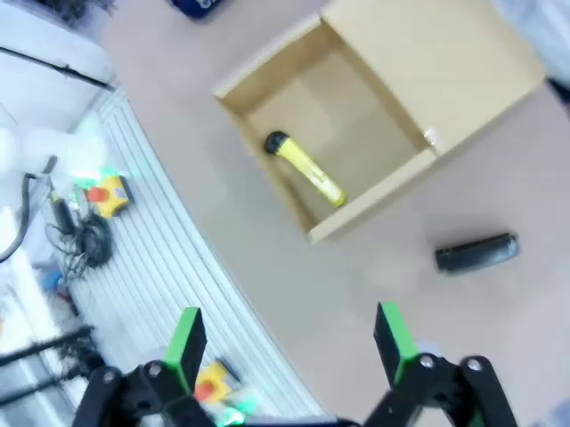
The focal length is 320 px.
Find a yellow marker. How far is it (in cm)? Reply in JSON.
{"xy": [305, 170], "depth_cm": 45.4}
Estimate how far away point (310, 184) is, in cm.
46.3
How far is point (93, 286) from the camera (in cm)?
80.0
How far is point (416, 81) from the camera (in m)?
0.329
